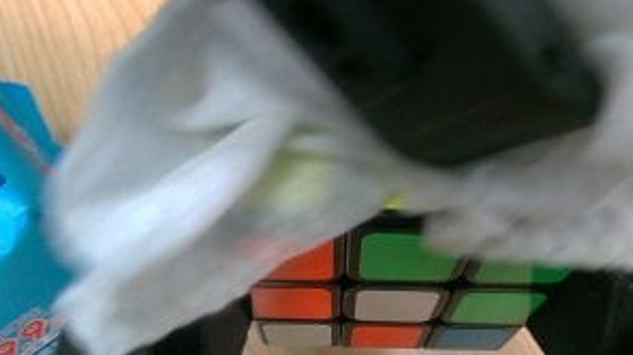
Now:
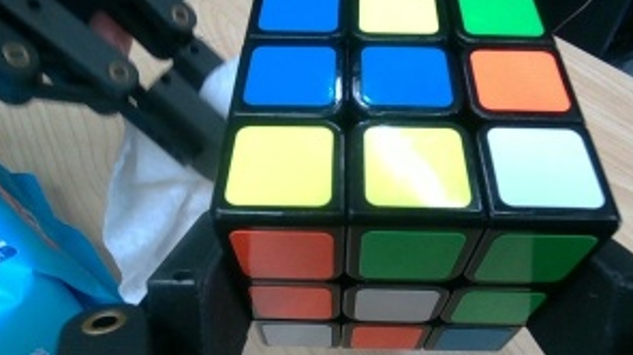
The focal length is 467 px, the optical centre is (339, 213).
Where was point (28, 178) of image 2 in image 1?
[22, 90]
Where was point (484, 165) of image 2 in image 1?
moved
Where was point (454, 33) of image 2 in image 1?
out of view
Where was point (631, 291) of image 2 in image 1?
on the gripper
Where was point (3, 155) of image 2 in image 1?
out of view
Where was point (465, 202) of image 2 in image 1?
moved
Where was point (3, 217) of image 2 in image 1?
out of view
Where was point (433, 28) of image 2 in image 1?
out of view
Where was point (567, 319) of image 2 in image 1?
on the gripper
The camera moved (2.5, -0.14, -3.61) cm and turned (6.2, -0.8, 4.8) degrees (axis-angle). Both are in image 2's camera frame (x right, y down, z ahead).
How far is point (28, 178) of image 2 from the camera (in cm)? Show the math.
In image 1: (22, 90)
Lens distortion: small
With the camera's turn undone = (22, 90) rotated by (-6.2, 0.8, -4.8) degrees = (31, 169)
Parallax in y = 169 - 178 = -9 px, too small to triangulate
Estimated depth ≈ 23.0 cm
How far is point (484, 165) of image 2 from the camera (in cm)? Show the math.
In image 1: it moved, so can't triangulate
Estimated depth ≈ 5.9 cm
